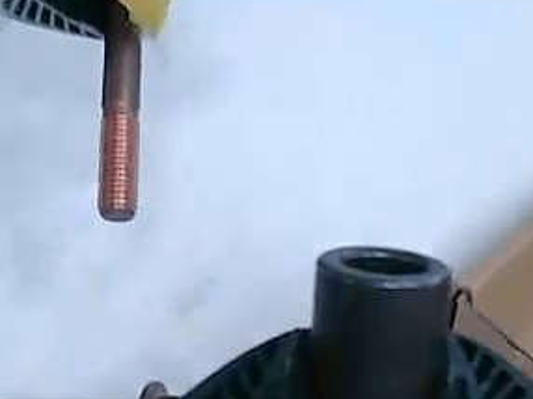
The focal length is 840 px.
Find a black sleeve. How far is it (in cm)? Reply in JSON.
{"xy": [377, 301], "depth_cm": 12.0}
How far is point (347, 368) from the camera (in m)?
0.123
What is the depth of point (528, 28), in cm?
33.0
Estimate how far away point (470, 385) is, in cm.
12.0
